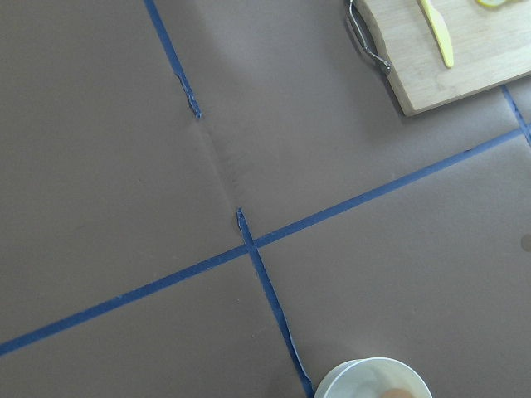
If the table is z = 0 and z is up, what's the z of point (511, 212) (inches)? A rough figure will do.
Approx. 0 inches
